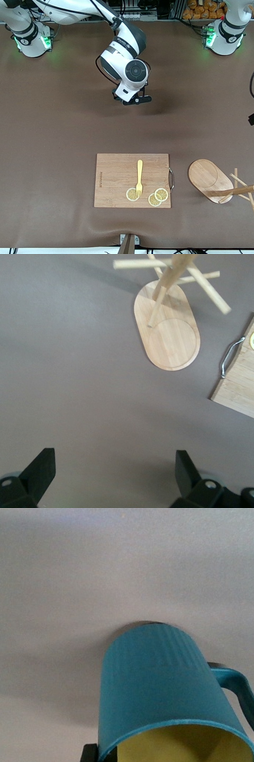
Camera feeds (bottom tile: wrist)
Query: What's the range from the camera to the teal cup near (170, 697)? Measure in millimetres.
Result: about 129 mm
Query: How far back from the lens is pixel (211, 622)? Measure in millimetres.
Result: about 214 mm
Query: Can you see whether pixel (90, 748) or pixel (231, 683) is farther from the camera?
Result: pixel (231, 683)
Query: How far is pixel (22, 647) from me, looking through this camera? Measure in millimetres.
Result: about 225 mm
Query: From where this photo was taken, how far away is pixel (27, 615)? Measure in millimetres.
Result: about 214 mm
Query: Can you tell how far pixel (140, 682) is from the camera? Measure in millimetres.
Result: about 145 mm
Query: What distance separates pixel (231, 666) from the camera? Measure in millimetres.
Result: about 229 mm
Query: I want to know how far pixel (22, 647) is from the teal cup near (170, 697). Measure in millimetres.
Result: about 141 mm
